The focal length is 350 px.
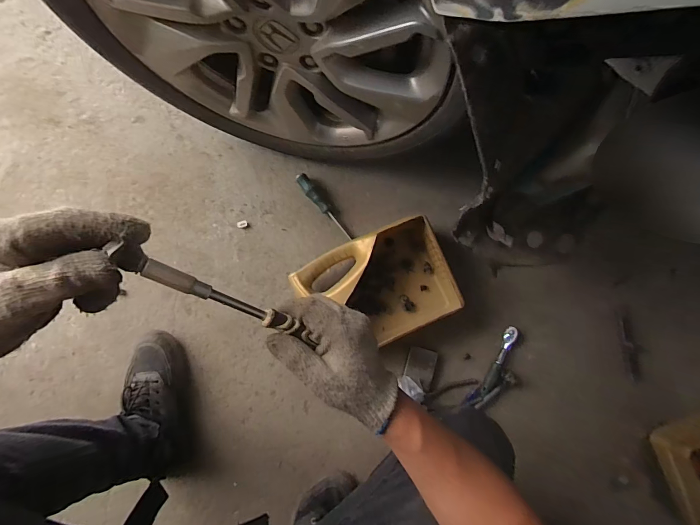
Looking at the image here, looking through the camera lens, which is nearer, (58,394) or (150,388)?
(150,388)

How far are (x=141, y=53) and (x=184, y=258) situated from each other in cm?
37.4

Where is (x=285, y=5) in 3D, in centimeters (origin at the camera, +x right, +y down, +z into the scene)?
(-7.3, -29.3, 40.4)

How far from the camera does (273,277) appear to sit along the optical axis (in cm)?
73.9

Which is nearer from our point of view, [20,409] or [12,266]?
[12,266]

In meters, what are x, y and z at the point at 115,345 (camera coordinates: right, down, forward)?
(-0.467, 0.165, 0.706)

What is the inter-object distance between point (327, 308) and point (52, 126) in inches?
31.75

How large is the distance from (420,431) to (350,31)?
0.458 m

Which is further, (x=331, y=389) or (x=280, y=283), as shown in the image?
(x=280, y=283)

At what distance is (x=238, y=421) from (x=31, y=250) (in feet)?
1.867

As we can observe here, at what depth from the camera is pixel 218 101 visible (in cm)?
63.9

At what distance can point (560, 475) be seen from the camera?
2.460ft

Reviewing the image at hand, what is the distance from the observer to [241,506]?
0.686 m

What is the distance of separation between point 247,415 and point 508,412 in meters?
0.548

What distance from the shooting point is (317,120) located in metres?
0.665

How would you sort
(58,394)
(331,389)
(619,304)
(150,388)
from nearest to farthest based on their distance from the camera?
1. (331,389)
2. (150,388)
3. (58,394)
4. (619,304)

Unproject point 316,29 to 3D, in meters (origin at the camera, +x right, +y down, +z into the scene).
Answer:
(-0.043, -0.298, 0.452)

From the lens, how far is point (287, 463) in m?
0.690

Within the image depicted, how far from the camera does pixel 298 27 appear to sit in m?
0.449

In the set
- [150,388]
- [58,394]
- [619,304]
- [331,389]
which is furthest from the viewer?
[619,304]

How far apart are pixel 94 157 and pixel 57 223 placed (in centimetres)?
65.4

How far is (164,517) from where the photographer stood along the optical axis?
67.7cm

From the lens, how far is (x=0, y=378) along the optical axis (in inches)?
26.75
